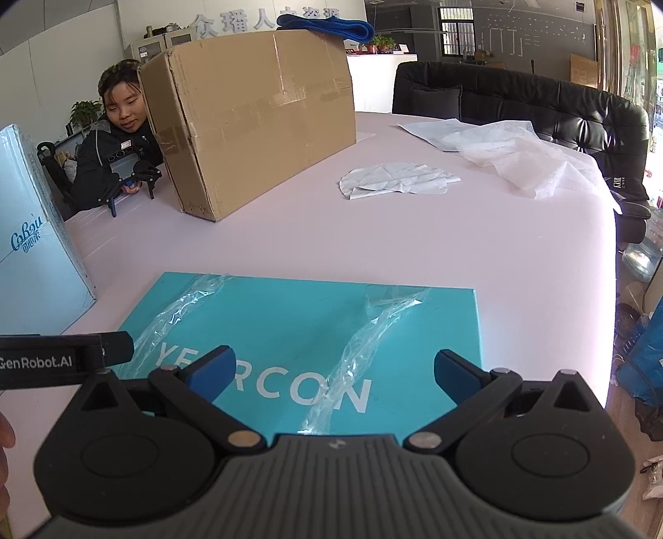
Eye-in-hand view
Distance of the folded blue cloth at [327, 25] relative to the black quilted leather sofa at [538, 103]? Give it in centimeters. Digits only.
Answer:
155.6
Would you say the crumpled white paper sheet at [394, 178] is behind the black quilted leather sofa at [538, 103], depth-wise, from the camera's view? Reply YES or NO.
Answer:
NO
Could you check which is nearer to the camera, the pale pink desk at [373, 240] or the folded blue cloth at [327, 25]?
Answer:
pale pink desk
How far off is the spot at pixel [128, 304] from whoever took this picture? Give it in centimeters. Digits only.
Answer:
31.9
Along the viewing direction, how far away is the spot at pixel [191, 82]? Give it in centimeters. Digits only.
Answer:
32.0
